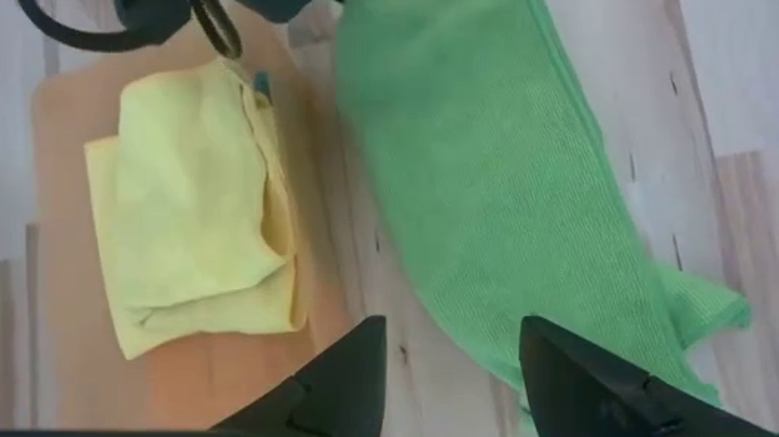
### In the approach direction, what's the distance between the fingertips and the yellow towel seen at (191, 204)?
218 millimetres

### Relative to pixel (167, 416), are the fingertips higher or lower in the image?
higher

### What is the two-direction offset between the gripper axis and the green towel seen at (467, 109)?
28 millimetres to the right, then 32 millimetres up

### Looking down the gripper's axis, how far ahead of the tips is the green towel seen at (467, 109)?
229 millimetres

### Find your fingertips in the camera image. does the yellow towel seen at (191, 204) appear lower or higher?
higher

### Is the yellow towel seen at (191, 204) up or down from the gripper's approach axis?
down

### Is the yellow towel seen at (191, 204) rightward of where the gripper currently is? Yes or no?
no

